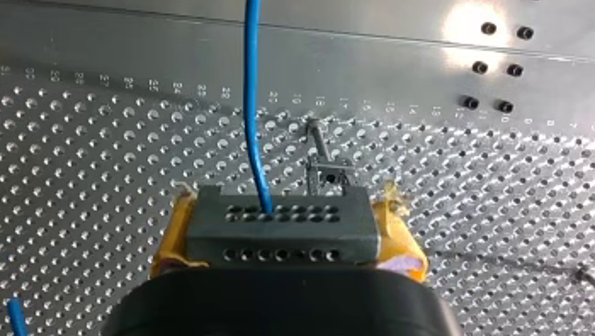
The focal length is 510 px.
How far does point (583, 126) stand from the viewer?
455mm

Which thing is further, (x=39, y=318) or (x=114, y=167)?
(x=39, y=318)

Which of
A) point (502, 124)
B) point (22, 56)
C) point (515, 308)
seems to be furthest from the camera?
point (515, 308)

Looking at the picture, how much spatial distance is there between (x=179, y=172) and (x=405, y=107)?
204mm

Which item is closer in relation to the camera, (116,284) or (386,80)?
(386,80)

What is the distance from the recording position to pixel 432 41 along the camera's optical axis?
16.71 inches

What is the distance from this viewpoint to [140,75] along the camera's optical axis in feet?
1.37

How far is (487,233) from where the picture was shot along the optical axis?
48.6 cm

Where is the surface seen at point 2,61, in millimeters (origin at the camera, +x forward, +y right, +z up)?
(407, -237, 85)

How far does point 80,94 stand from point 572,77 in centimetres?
40.9

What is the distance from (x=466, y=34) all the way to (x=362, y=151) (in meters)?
0.13

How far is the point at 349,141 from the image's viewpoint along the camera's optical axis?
0.45 m

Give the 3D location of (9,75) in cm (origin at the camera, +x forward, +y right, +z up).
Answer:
(41.1, -23.4, 7.5)

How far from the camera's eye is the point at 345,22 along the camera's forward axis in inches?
16.27

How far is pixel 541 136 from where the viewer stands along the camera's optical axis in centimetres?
45.5

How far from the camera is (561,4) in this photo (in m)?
0.42

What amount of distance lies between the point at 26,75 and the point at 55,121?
4.2 cm

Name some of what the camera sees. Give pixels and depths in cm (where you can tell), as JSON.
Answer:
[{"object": "smooth plain strip", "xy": [133, 41], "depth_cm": 40.8}, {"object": "connector", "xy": [277, 211]}, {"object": "blue cable", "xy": [252, 85]}, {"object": "thin post", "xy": [322, 158]}, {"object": "table", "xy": [50, 146], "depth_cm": 43.3}]
